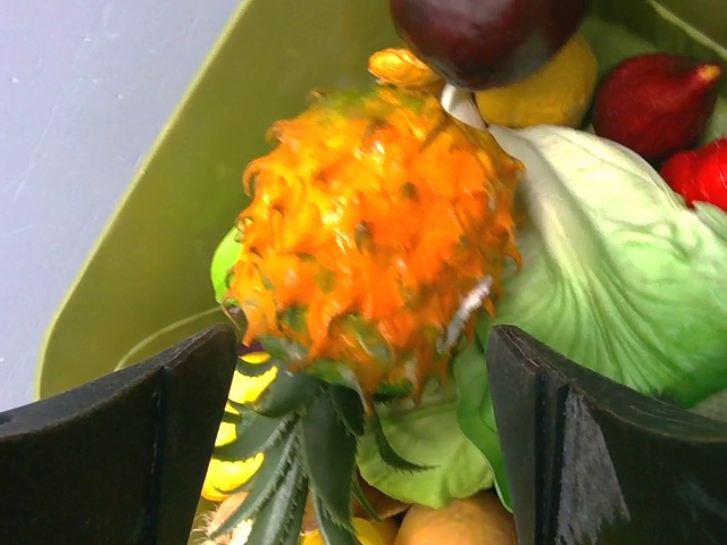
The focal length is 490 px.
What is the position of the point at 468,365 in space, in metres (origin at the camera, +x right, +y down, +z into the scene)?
(0.043, 0.037, 0.197)

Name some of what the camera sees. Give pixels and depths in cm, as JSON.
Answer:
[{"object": "pale green lettuce leaf", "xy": [632, 273], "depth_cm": 17.2}, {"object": "maroon round fruit", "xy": [484, 34], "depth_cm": 17.2}, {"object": "orange toy pineapple", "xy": [376, 227], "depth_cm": 13.9}]

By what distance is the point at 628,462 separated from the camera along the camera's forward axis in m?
0.062

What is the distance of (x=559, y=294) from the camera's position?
0.180m

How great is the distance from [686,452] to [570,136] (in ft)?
0.574

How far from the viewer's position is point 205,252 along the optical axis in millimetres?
295

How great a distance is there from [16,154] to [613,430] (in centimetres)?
34.0

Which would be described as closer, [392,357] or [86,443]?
[86,443]

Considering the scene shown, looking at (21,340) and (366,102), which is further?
(21,340)

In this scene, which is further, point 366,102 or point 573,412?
point 366,102

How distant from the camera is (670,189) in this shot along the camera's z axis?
181 millimetres

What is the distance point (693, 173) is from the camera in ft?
0.608

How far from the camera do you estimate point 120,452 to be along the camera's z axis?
3.23 inches

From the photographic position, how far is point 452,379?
0.204 meters

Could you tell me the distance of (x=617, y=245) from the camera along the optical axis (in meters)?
0.176

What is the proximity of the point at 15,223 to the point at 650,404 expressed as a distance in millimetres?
366

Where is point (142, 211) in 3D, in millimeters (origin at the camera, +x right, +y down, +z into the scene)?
(-107, -30, 245)

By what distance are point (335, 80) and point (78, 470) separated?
228mm
